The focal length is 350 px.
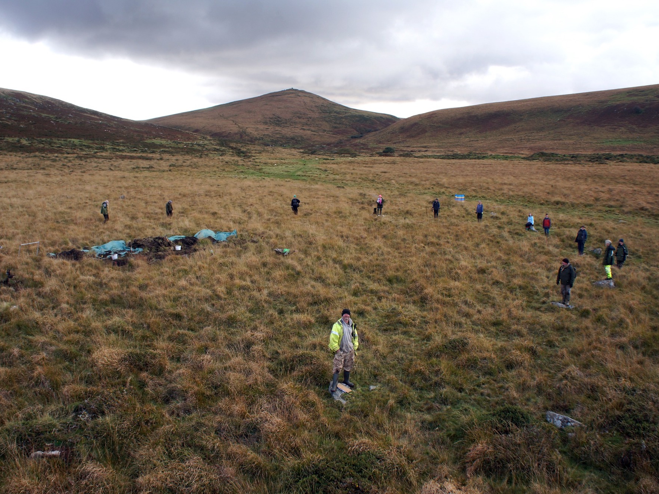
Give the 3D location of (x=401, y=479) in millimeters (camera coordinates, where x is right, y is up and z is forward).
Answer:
(972, -3184, 4815)

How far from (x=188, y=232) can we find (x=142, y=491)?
15.2 metres

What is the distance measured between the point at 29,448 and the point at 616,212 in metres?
32.4

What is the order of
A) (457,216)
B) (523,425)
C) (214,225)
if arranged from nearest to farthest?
(523,425), (214,225), (457,216)

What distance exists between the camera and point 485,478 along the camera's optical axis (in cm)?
496

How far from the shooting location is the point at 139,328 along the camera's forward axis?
858 centimetres

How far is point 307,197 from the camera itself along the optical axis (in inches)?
1154

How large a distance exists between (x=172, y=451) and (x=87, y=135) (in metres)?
84.6

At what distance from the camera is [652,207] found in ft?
83.5

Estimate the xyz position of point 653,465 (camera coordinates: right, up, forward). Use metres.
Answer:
(4.42, -2.99, 4.98)

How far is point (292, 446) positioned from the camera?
17.3 ft

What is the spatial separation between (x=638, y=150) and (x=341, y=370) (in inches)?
3194

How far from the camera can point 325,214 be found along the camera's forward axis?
75.9 feet

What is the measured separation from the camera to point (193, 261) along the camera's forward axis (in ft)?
43.8

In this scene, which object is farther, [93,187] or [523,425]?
[93,187]

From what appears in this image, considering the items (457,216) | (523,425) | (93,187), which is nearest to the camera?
(523,425)

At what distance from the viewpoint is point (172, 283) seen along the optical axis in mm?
11243

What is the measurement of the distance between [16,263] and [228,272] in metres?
7.67

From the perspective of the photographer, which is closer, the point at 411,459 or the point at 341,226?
the point at 411,459

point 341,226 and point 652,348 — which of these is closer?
point 652,348

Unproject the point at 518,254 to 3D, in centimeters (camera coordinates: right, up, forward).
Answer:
(859, -34, 1629)

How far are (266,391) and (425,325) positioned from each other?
4859mm

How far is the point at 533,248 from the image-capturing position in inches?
672
